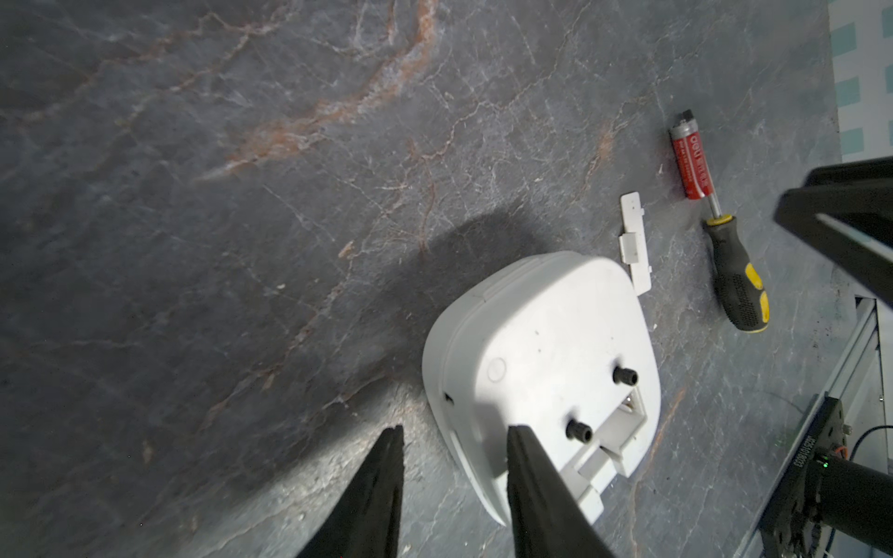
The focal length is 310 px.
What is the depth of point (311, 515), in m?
0.109
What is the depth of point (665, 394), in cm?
20.9
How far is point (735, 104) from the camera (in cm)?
24.7
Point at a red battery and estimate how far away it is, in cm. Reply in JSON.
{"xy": [686, 136], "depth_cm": 20.0}
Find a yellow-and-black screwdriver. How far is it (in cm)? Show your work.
Location: (739, 283)
Edges: (675, 126), (757, 331)
Apparent size = √((757 − 675)² + (331 − 126)²) = 221 px
Real size ≈ 15.1 cm
Distance from the camera = focal length × real size ÷ apparent size = 310 × 15.1 ÷ 221 = 21.2 cm
